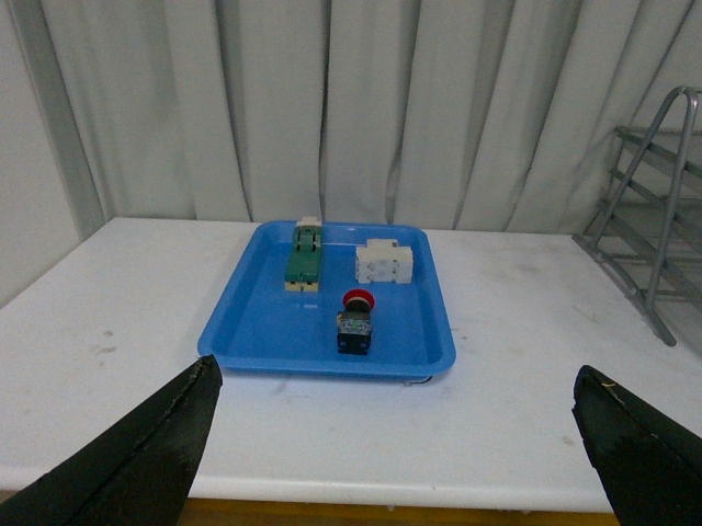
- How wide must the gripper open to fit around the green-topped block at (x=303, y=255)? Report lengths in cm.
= 5
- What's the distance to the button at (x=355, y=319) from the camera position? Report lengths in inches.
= 19
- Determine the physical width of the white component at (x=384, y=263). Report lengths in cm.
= 8
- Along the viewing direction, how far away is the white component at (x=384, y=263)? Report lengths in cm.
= 59
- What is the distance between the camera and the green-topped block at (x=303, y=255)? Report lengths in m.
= 0.60
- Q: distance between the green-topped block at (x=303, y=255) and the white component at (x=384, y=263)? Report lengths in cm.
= 11
